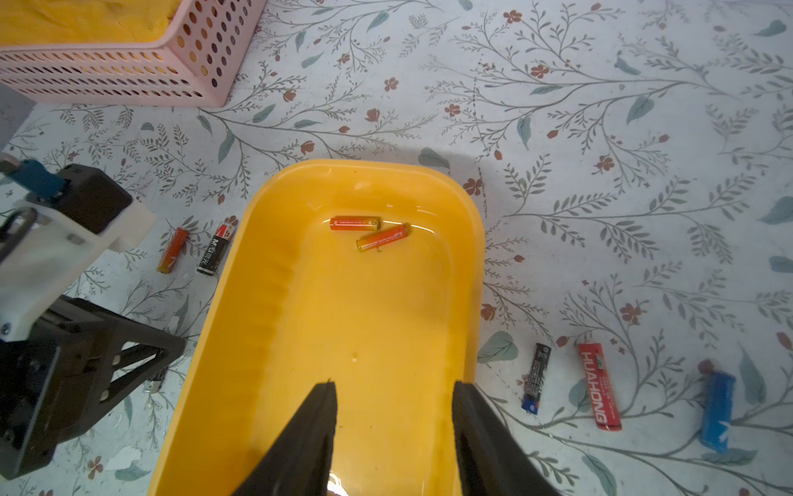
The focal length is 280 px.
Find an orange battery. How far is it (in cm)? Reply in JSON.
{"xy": [386, 236], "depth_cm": 23.3}
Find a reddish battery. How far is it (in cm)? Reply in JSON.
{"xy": [601, 395], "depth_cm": 17.4}
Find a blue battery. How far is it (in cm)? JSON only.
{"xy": [717, 416], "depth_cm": 16.5}
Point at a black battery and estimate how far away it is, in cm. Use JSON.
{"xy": [533, 386], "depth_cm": 18.6}
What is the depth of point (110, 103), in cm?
35.9
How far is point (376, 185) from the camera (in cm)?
20.6
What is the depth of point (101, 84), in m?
0.323
